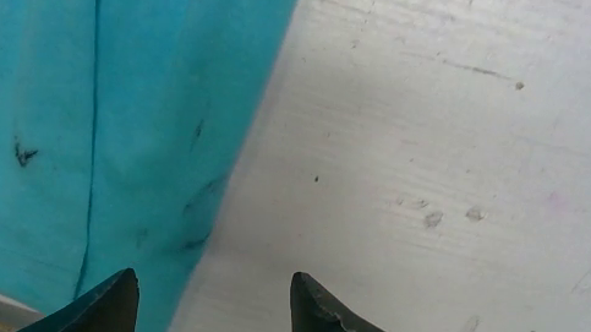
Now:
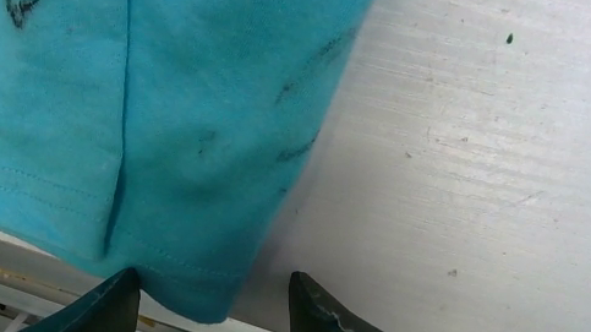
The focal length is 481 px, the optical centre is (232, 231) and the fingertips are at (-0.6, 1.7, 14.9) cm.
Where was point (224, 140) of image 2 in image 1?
[152, 235]
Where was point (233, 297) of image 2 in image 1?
out of view
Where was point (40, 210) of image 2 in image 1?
[30, 279]
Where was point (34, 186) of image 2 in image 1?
[26, 263]
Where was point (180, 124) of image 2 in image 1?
[125, 224]
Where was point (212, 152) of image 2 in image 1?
[145, 242]
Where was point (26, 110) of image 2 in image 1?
[24, 214]
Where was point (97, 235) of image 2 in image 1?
[68, 296]
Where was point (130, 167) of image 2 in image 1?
[92, 251]
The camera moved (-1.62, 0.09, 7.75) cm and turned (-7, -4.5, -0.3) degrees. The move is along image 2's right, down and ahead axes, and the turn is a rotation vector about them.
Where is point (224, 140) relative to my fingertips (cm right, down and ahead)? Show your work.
Same point in image 1: (152, 235)
Lens distortion: small
Corrected for the turn = (152, 235) rotated by (7, 4.5, 0.3) degrees = (190, 176)
Shift in y = 176 − 140 = 36 px
Pixels from centre = 176 − 231 = -55 px
Depth = (focal length × move down − pixels from centre × move ahead) ÷ shift = (481 × 0.09 − (-55) × 7.75) ÷ 36 = (43.29 − (-426.25)) ÷ 36 = 469.54 ÷ 36 = 13.0 cm
Right of the camera = (x − centre x) × depth ÷ focal length = (224 − 232) × 13.0 ÷ 481 = -0.2 cm
Down from the camera = (y − centre y) × depth ÷ focal length = (140 − 231) × 13.0 ÷ 481 = -2.5 cm
From the fingertips = (right, down, depth) − fingertips = (-0.2, -2.5, 13.0) − (-0.6, 1.7, 14.9) = (0.4, -4.2, -1.9) cm
If I closed now, would that point be between the fingertips? no
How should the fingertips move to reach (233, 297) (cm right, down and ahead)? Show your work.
Same point in image 1: out of view, so can't triangulate
Depth by eye ≈ 15.3 cm
Right of the camera = (x − centre x) × depth ÷ focal length = (233 − 232) × 15.3 ÷ 481 = 0.0 cm
Down from the camera = (y − centre y) × depth ÷ focal length = (297 − 231) × 15.3 ÷ 481 = 2.1 cm
From the fingertips = (right, down, depth) − fingertips = (0.0, 2.1, 15.3) − (-0.6, 1.7, 14.9) = (0.6, 0.4, 0.4) cm
If I closed now, would that point be between the fingertips? yes
